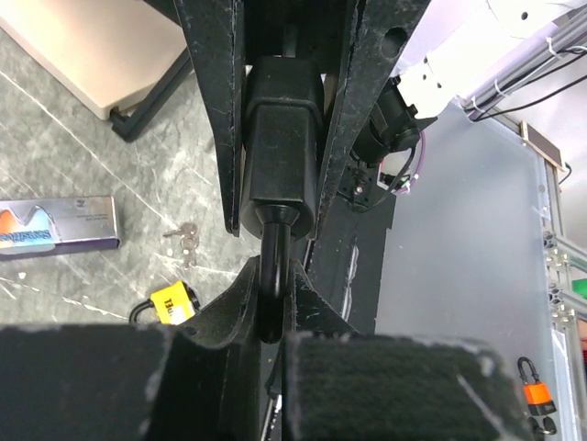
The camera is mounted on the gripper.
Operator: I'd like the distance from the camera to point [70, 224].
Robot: 0.348 metres
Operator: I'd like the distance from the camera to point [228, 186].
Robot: 0.131 metres
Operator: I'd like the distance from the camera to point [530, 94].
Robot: 0.752 metres
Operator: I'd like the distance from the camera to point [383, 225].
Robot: 0.564 metres
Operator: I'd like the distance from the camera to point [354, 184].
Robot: 0.558 metres
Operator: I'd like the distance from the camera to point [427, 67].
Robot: 0.431 metres
